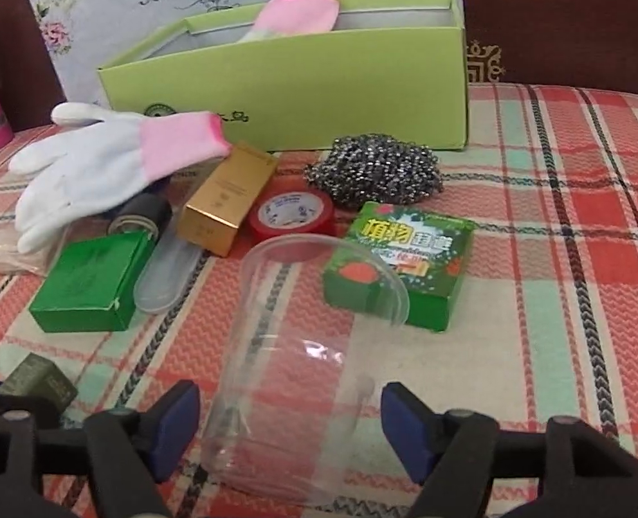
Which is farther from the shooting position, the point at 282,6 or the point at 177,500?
the point at 282,6

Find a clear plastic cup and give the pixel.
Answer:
[287,359]

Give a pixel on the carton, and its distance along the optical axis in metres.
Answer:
(40,382), 0.183 metres

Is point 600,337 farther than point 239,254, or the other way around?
point 239,254

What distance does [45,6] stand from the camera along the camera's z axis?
454mm

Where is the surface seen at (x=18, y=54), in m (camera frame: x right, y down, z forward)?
(-0.401, -0.283, 0.512)

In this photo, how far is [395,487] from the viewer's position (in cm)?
15.4

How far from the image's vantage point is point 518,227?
0.841 feet

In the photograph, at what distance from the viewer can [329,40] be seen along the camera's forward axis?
11.23 inches

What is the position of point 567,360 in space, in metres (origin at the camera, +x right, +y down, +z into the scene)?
(0.108, 0.043, 0.184)

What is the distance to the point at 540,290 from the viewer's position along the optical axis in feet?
0.713

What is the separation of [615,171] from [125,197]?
322 mm

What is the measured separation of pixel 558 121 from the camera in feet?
1.100

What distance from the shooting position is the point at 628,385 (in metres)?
0.167

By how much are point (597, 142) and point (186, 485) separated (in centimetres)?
34.2

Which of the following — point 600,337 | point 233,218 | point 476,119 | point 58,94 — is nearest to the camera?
point 600,337

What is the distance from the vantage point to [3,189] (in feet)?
1.345

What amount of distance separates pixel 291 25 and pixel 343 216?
0.705 feet

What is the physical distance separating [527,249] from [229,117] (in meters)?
0.229
